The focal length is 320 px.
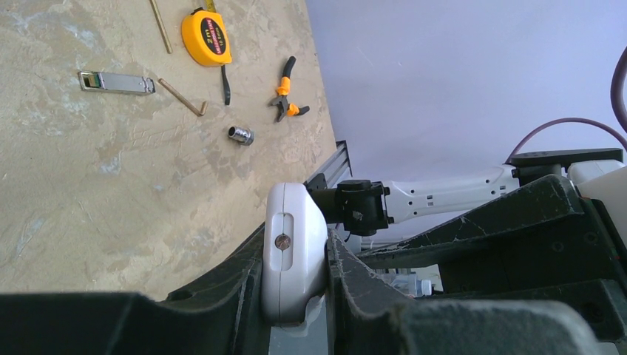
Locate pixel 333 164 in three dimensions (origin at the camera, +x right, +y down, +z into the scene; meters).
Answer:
(0.034, -0.036, 0.731)

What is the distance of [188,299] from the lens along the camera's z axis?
68mm

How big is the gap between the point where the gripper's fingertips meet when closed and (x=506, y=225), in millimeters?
102

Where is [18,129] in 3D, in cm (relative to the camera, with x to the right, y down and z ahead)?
(-18.9, -3.2, 19.8)

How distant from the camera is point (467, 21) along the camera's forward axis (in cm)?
64.3

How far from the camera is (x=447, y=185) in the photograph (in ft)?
1.59

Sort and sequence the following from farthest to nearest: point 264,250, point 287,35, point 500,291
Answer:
point 287,35 → point 500,291 → point 264,250

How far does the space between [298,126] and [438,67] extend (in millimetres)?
351

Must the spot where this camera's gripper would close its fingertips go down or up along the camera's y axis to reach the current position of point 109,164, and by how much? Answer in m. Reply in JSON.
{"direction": "up", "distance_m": 0.037}

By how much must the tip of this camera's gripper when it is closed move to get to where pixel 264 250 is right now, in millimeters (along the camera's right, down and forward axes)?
(-10, 0, -40)

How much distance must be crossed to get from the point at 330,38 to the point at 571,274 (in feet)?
2.32

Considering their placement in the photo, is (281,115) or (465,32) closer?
(281,115)

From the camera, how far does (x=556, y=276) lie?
15.0 cm

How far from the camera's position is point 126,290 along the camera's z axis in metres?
0.25

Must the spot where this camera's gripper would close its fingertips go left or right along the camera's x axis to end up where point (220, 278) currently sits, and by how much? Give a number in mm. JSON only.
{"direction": "left", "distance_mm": 19}

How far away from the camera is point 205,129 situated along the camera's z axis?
35.6 cm

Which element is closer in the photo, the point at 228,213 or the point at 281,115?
the point at 228,213

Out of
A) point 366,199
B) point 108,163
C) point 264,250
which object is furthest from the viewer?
point 366,199

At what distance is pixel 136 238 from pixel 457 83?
0.68 meters

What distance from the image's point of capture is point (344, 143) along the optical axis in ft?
2.71

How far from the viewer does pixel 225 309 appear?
0.201ft

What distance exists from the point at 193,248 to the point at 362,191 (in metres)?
0.27

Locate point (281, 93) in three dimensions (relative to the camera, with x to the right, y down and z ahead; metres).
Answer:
(-0.060, -0.141, 0.515)

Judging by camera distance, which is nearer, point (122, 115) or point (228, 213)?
point (122, 115)

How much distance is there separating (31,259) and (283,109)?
37.8cm

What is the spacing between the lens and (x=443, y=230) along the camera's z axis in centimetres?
17.2

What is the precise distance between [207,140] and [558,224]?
32.4cm
